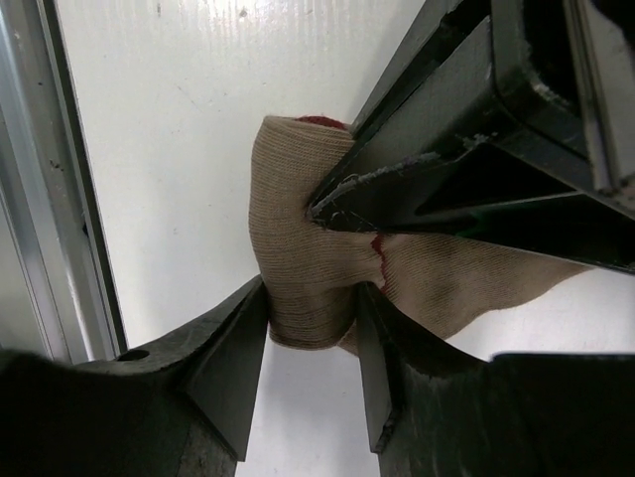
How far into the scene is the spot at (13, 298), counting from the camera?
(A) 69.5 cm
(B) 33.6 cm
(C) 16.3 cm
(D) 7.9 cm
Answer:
C
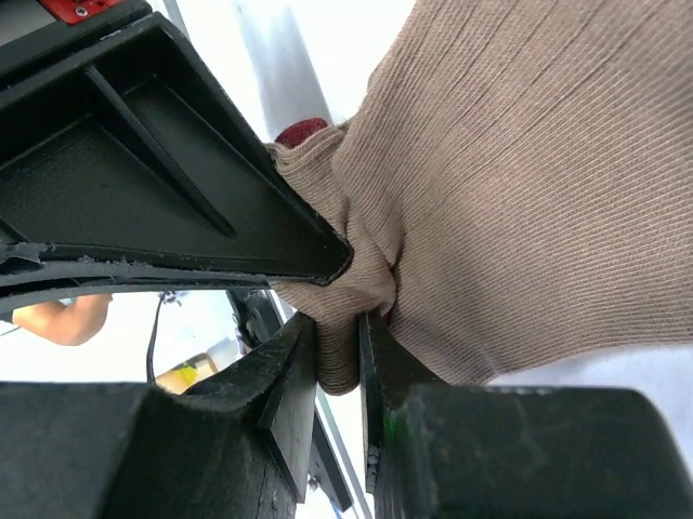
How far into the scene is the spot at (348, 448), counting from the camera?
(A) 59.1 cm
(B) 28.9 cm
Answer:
B
